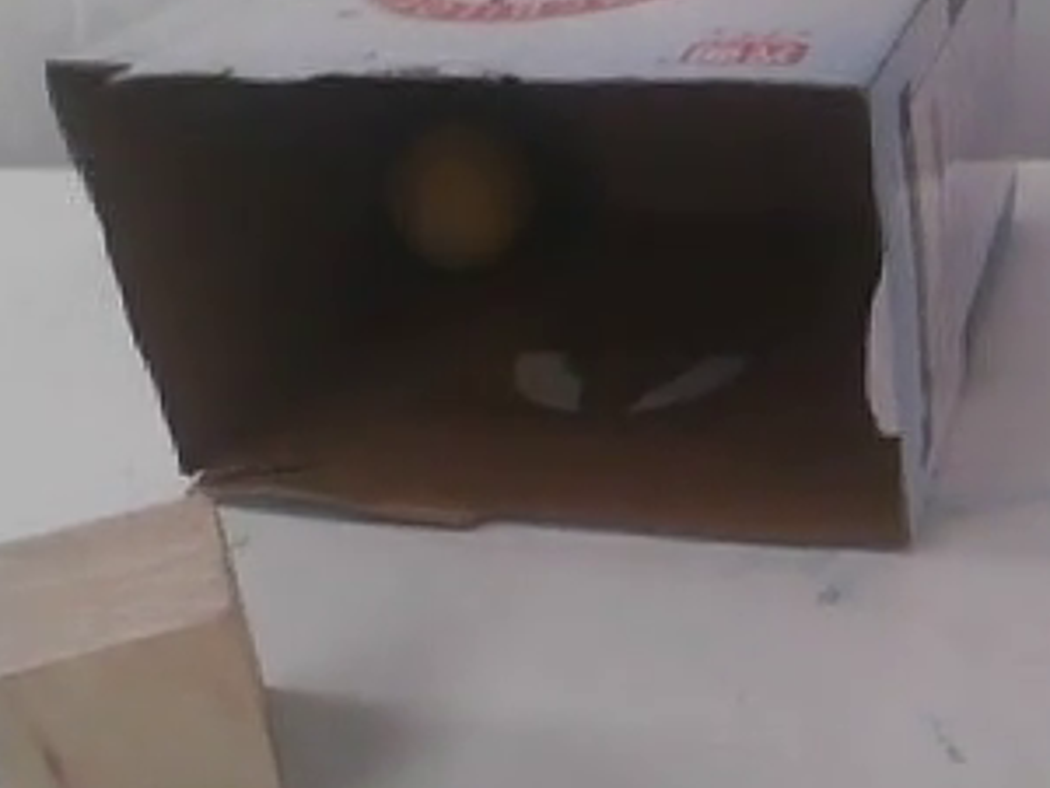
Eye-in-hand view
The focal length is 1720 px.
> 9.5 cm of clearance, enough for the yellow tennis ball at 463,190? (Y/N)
Y
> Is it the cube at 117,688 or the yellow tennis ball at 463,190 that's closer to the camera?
the cube
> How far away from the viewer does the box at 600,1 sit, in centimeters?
~48.9 cm
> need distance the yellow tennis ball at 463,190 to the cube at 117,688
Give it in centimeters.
~30.7 cm
